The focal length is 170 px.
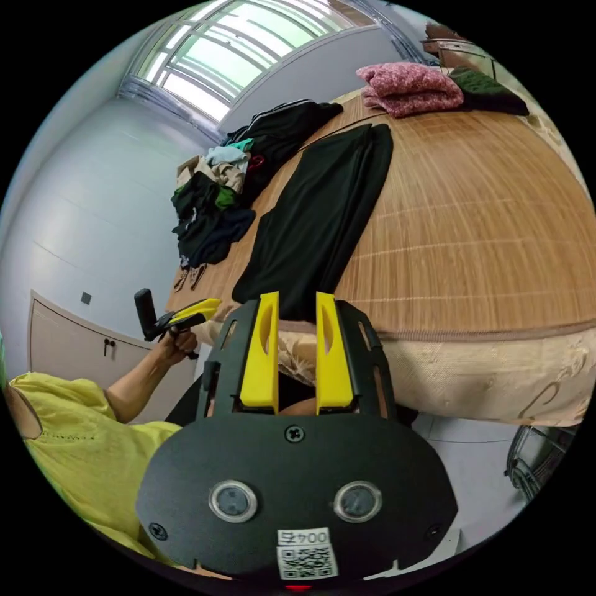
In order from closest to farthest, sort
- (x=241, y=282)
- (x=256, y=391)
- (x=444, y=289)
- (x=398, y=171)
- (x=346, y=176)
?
(x=256, y=391), (x=444, y=289), (x=398, y=171), (x=346, y=176), (x=241, y=282)

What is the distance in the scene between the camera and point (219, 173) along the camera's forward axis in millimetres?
589

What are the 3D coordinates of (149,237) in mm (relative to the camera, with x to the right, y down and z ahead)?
(-1509, -675, 1342)

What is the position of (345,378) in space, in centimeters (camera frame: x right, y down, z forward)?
(2.1, 3.2, 6.8)

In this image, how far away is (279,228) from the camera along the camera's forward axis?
1.297 feet

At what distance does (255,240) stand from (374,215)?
31.6cm

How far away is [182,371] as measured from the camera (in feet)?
5.383

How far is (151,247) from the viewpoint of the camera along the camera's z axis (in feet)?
4.485

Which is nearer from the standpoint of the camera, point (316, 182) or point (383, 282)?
point (383, 282)

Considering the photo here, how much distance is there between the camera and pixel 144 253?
4.321ft

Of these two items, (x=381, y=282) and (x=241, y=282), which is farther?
(x=241, y=282)

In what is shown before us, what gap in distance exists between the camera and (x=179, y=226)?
79.1 cm

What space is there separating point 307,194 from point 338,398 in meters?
0.429

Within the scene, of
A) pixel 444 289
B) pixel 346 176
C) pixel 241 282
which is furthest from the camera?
pixel 241 282

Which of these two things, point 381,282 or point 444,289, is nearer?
point 444,289

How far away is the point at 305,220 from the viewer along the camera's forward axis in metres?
0.349

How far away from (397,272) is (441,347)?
0.104 meters

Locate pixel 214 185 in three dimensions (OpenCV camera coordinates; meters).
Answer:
(-0.339, -0.484, 0.580)

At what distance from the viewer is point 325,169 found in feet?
1.160

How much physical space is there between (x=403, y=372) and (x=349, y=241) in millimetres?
198

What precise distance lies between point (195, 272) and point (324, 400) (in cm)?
96.6

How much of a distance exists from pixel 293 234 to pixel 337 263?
152 mm

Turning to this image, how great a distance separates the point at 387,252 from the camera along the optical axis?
0.703 feet
